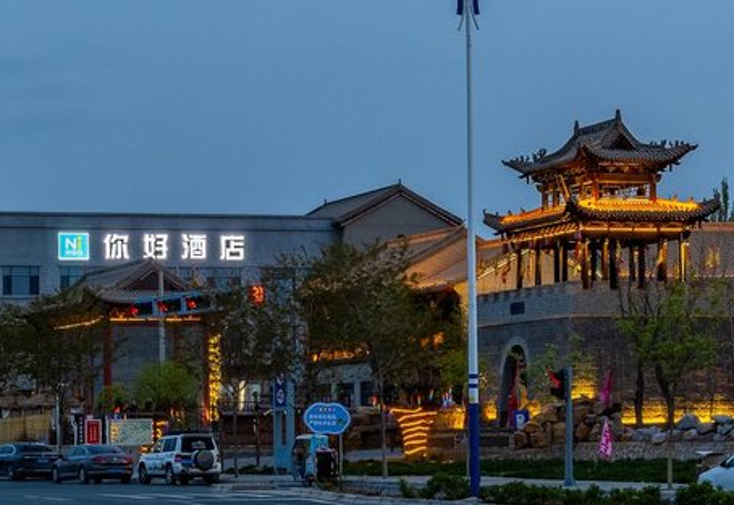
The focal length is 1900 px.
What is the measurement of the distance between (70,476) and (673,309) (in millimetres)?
23000

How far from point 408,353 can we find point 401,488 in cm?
2297

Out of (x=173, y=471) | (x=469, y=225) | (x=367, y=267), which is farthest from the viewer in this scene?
(x=367, y=267)

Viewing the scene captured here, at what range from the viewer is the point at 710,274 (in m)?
75.9

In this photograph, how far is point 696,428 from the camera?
5985cm

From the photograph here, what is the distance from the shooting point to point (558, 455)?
61.8m

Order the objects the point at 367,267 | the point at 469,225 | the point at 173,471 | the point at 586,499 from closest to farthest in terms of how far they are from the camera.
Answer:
the point at 586,499
the point at 469,225
the point at 173,471
the point at 367,267

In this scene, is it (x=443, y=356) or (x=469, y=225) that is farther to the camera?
(x=443, y=356)

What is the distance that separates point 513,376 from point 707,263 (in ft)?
29.8

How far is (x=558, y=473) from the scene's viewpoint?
52.6 metres

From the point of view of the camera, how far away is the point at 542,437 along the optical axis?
64.6 meters

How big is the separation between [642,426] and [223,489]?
18298mm

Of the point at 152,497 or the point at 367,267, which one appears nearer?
the point at 152,497

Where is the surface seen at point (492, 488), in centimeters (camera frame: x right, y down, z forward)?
(278, 522, 4220)

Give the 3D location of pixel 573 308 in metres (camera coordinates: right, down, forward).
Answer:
(7.83, 2.12, 72.46)

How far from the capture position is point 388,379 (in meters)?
69.8

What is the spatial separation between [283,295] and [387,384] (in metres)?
7.78

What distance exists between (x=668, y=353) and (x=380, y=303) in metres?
18.3

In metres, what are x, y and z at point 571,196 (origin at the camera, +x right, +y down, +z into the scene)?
(7.87, -2.14, 73.36)

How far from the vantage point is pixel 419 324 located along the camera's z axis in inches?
2727

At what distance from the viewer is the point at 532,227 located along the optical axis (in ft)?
250

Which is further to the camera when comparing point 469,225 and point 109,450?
point 109,450

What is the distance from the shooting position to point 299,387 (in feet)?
242
